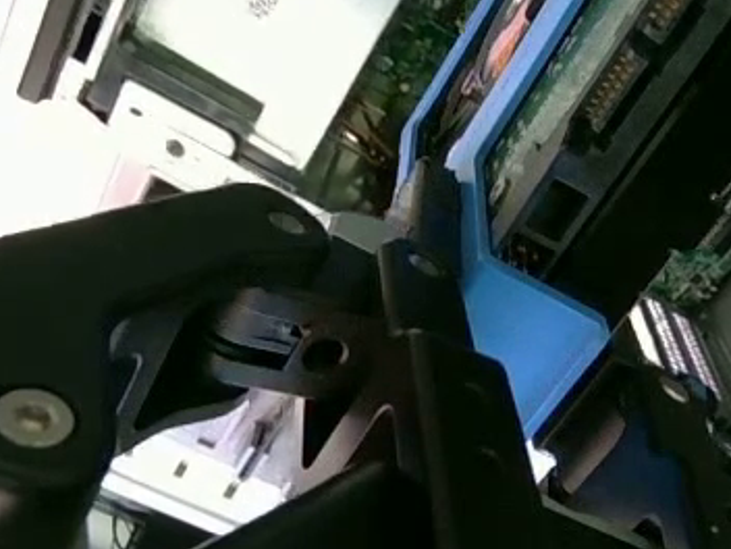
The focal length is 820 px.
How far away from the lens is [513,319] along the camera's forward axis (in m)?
0.128

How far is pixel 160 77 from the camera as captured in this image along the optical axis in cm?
30.7

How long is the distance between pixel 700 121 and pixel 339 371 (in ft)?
0.217

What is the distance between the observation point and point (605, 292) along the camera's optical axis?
0.440ft

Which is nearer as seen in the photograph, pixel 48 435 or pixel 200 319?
pixel 48 435

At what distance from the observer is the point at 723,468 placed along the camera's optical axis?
10.8 centimetres

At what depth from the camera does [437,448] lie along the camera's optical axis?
7.9cm

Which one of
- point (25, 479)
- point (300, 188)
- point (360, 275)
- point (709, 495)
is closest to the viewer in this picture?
point (25, 479)

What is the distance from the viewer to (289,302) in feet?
0.342

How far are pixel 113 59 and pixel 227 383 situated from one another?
0.224 m

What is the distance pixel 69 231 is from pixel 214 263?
0.016 m

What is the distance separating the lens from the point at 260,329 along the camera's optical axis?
0.105m

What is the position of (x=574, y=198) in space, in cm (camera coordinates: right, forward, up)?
(3.4, 13.0, 1.2)

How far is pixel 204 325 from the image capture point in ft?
0.340

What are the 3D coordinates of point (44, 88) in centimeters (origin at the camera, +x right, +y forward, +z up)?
(-11.2, 30.4, 6.5)

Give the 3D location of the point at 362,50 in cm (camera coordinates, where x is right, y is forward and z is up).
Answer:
(-0.1, 29.8, 7.9)

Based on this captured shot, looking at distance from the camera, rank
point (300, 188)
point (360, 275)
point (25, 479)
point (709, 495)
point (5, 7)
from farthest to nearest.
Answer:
point (5, 7), point (300, 188), point (360, 275), point (709, 495), point (25, 479)

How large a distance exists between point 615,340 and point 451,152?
0.199ft

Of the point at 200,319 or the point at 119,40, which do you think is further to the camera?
the point at 119,40

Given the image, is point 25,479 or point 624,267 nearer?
point 25,479

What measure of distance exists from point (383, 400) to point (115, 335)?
3.0 centimetres

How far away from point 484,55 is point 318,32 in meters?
0.104

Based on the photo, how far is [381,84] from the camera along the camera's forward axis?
1.470 ft
